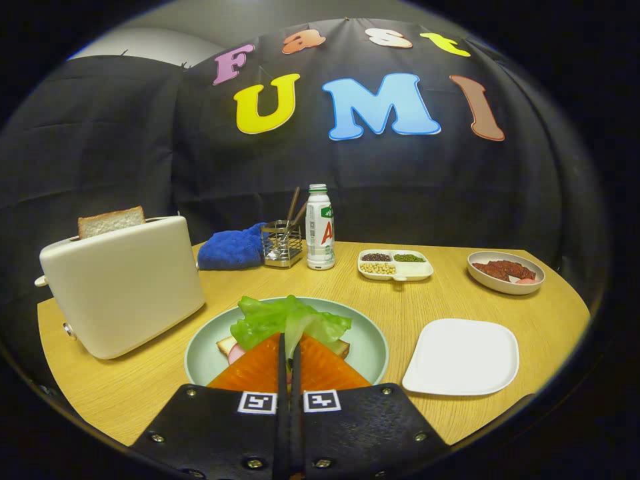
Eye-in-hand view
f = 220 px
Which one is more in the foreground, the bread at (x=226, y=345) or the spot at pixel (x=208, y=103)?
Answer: Pretty sure it's the bread at (x=226, y=345).
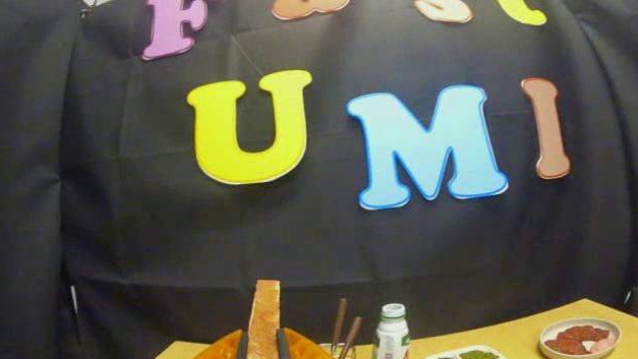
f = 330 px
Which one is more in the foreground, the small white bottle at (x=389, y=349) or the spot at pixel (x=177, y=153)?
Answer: Pretty sure it's the small white bottle at (x=389, y=349).
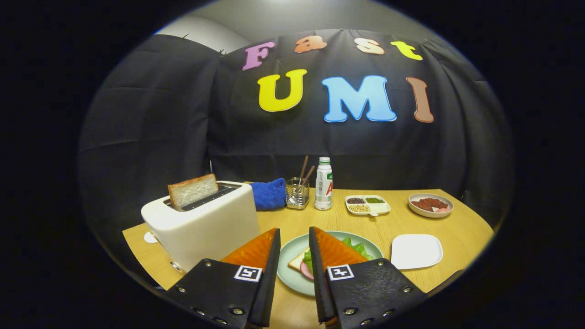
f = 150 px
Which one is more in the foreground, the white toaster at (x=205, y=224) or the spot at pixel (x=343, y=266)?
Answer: Pretty sure it's the spot at pixel (x=343, y=266).
